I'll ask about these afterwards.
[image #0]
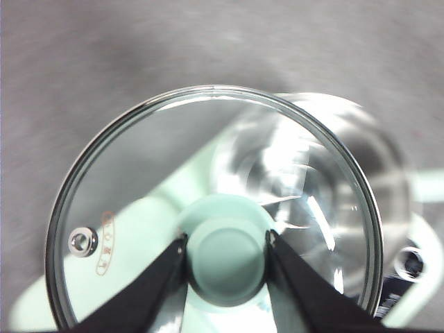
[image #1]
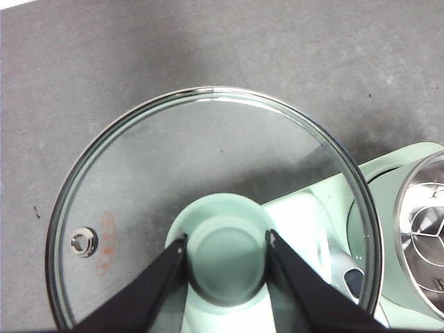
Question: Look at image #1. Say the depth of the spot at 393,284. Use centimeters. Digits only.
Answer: 28

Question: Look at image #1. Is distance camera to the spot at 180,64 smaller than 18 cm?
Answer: no

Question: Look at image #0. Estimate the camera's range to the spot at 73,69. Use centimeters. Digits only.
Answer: 39

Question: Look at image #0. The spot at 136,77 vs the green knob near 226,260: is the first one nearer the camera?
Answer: no

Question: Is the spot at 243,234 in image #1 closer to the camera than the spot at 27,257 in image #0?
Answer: yes

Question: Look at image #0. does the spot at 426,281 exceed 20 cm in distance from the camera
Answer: yes

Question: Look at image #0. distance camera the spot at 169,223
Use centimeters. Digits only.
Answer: 19

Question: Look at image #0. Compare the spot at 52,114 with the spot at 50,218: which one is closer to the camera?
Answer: spot at 50,218

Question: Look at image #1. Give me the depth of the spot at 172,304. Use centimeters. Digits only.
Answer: 9

